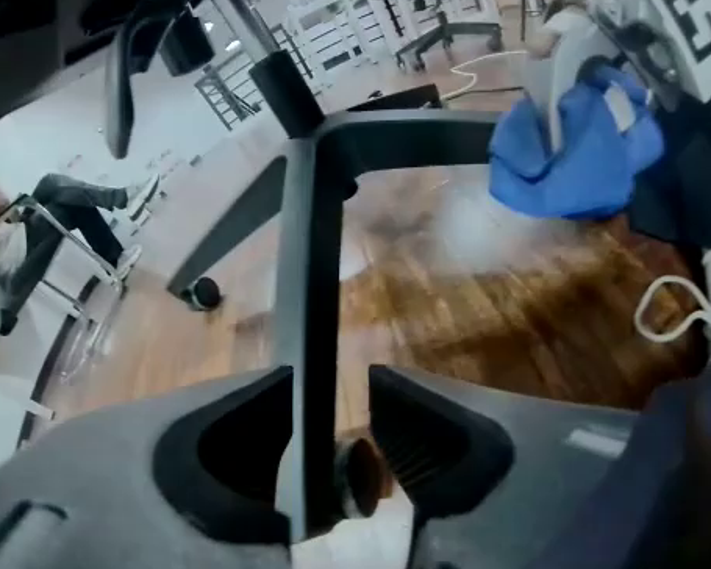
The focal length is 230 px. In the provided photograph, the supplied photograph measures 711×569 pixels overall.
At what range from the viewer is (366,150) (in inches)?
8.51

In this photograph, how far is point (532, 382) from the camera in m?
0.167

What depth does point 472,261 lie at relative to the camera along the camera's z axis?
249 mm

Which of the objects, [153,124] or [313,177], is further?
[153,124]

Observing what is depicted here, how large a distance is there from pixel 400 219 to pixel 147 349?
2.021ft

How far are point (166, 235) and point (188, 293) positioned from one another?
39.40 inches

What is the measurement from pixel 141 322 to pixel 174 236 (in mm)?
575

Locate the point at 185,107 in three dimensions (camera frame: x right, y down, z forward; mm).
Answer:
(-2441, -2530, 2291)

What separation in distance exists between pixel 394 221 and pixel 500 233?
14.4 cm

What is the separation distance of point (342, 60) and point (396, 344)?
10.910 ft

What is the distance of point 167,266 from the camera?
71.9 centimetres

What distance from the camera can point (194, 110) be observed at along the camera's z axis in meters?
2.359

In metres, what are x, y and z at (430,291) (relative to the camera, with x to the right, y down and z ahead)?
(0.081, 0.008, 0.252)

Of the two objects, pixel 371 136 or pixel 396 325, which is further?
pixel 396 325

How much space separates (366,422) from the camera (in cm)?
20.3

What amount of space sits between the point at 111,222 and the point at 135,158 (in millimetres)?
1576

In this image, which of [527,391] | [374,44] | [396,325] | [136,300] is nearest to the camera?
[527,391]

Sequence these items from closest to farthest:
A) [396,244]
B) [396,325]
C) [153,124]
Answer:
[396,325], [396,244], [153,124]

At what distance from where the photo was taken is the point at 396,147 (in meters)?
0.214

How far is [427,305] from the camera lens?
0.801ft

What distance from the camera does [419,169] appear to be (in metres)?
0.378

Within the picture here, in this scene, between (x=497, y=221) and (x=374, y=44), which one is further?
(x=374, y=44)

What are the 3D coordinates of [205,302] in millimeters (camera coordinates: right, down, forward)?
(-275, 39, 386)
